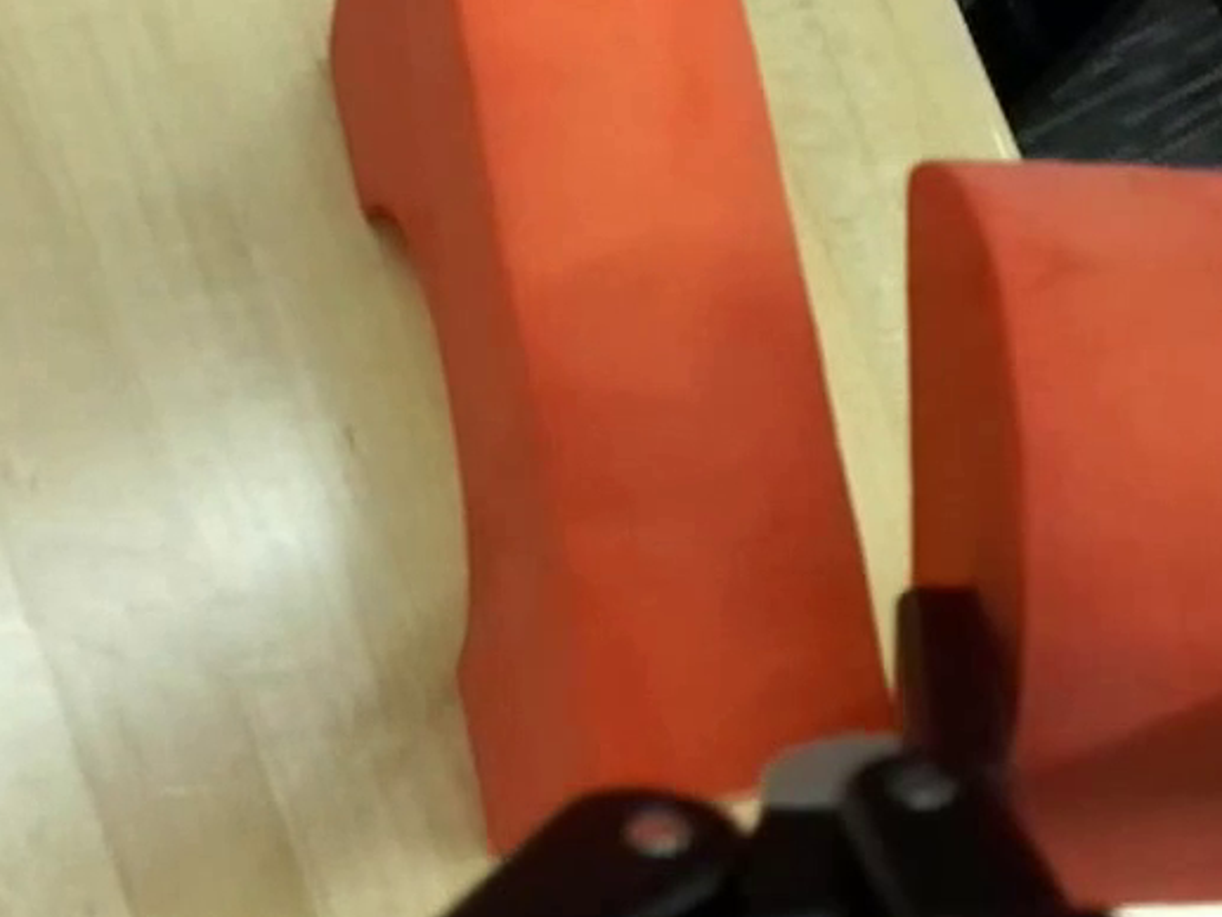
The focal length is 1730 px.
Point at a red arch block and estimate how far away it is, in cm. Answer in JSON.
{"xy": [1164, 514], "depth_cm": 15.2}
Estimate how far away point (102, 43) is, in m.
0.311
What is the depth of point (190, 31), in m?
0.317
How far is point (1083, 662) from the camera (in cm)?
15.1
